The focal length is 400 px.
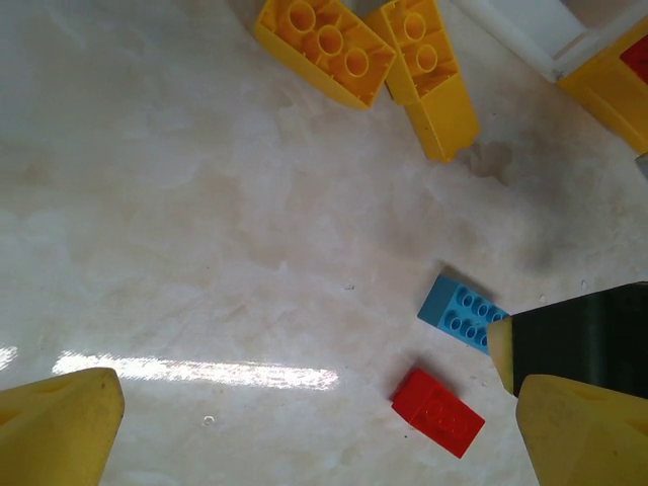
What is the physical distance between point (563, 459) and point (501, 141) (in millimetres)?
228

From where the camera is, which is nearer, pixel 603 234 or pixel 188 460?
pixel 188 460

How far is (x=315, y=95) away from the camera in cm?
20.3

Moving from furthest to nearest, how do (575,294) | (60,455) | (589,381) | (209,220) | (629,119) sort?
(575,294) → (629,119) → (209,220) → (589,381) → (60,455)

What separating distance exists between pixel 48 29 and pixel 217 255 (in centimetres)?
11.3

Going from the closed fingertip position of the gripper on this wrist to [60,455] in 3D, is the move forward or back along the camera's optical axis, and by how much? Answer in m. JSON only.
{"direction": "back", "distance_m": 0.021}

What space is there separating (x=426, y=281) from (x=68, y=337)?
20.1cm

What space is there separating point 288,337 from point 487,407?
0.190 m

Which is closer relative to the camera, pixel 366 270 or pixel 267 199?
pixel 267 199

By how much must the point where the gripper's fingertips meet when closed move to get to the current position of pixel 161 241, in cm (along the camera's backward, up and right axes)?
(-9.1, 3.7, -7.3)

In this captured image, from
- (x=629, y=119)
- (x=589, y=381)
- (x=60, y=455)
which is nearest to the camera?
(x=60, y=455)

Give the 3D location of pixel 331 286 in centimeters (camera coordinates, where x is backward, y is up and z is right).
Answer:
(-22.9, -2.3, 0.8)

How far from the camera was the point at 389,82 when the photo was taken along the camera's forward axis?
0.693 ft

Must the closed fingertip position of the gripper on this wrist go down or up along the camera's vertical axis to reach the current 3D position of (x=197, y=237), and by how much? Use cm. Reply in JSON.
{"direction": "up", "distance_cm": 3.9}

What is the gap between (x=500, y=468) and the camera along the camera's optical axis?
0.335 meters

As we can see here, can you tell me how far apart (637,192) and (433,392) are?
0.861ft

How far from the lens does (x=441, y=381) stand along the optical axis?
0.283 meters

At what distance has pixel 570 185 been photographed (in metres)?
0.301

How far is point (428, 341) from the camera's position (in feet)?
0.885

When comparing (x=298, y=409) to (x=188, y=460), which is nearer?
(x=188, y=460)

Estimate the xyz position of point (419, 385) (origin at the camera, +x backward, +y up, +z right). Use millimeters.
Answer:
(-256, -90, 66)

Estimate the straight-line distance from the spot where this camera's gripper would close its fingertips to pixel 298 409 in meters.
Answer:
0.156

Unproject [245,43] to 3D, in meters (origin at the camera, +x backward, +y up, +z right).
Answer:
(-0.184, 0.094, -0.033)

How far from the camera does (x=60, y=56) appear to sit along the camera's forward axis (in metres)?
0.155

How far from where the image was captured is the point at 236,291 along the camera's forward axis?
0.205m

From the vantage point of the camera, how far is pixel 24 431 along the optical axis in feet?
0.212
